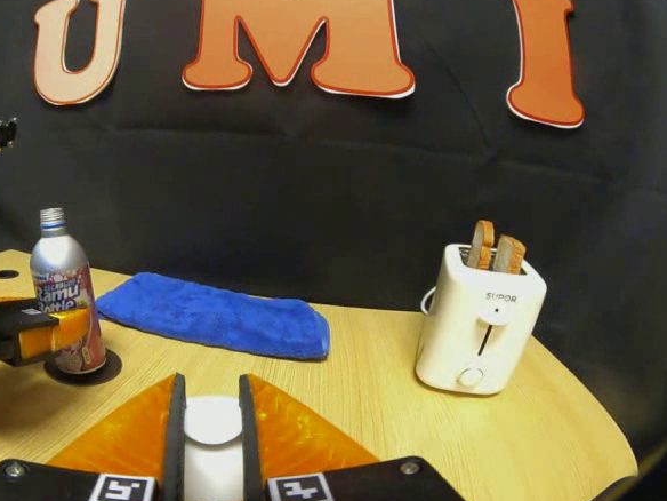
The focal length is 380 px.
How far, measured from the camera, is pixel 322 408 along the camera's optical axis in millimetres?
366

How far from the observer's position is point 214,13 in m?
0.468

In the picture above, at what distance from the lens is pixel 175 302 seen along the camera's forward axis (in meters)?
0.530

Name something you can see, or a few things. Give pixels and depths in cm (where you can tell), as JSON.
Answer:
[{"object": "wooden table", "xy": [364, 395], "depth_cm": 39.8}, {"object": "white teacup lid", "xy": [214, 420]}, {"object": "coaster", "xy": [110, 368], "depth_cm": 34.9}, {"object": "white toaster", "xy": [479, 320], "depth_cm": 36.2}, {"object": "blue cloth", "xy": [217, 317], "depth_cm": 50.5}]

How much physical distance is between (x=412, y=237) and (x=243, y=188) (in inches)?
11.30

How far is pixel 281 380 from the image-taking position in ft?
1.346

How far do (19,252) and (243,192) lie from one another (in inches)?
24.50

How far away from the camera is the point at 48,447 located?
0.200 m

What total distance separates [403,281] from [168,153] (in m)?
0.471

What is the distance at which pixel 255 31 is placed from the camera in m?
0.475

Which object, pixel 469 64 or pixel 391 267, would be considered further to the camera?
pixel 391 267

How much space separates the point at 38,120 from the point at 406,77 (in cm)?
74.9

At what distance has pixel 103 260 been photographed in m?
0.629

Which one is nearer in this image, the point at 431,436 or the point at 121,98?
the point at 431,436

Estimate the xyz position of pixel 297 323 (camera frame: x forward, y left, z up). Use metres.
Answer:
(0.523, 0.048, -0.119)

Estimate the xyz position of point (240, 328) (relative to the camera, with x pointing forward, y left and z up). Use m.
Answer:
(0.483, 0.123, -0.124)

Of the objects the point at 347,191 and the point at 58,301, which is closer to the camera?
the point at 58,301

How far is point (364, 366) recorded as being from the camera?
18.24 inches
